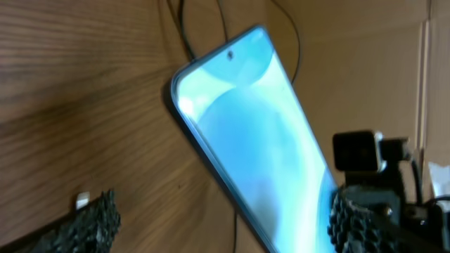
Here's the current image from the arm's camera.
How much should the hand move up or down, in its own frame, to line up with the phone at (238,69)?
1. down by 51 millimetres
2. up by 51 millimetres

2

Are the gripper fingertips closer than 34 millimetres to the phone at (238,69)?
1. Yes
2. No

2

